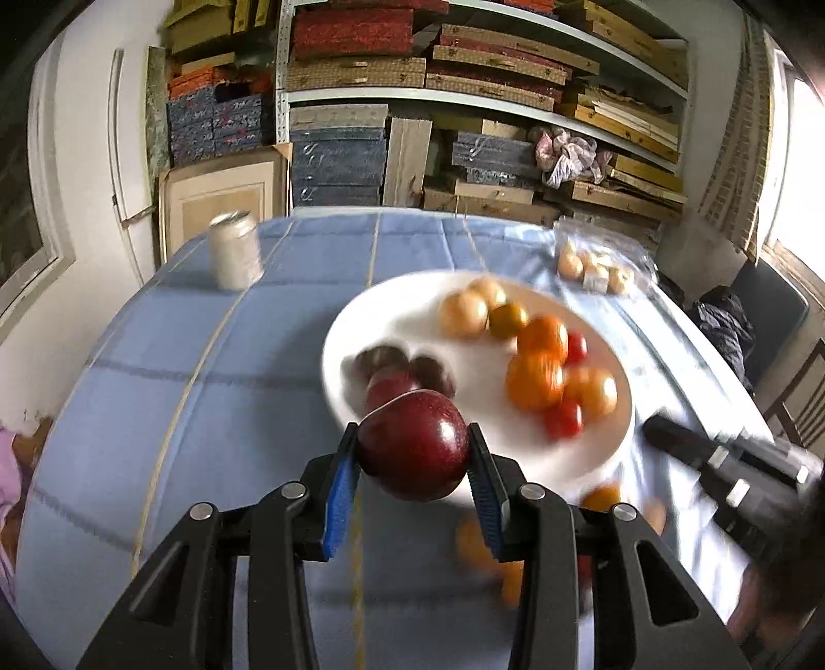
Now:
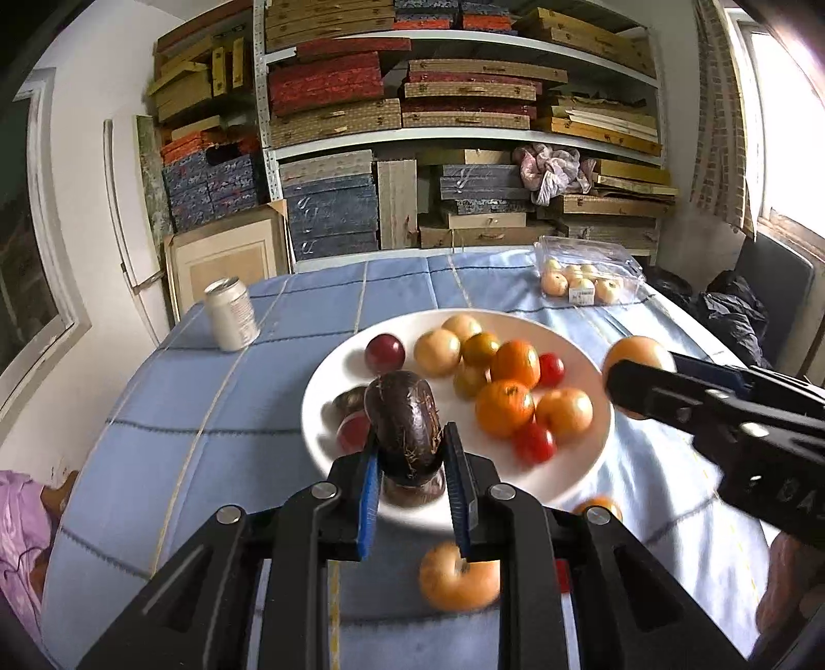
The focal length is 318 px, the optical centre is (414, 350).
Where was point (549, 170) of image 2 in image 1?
[565, 155]
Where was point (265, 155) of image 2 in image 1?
[277, 97]
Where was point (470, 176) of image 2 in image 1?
[484, 146]
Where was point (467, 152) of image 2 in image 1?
[485, 123]
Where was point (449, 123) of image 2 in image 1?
[472, 91]
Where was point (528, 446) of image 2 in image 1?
[558, 420]
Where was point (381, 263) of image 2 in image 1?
[393, 218]
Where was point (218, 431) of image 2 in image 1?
[215, 379]
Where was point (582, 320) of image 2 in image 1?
[595, 306]
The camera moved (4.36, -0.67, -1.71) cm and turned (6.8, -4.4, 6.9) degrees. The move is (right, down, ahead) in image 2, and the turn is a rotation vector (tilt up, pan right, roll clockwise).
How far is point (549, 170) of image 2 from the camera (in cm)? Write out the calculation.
In image 1: (565, 155)
Lens distortion: too large to triangulate
Depth ≈ 106.1 cm
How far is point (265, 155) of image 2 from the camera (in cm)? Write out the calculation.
In image 1: (277, 97)
Lens distortion: too large to triangulate
Depth ≈ 102.4 cm
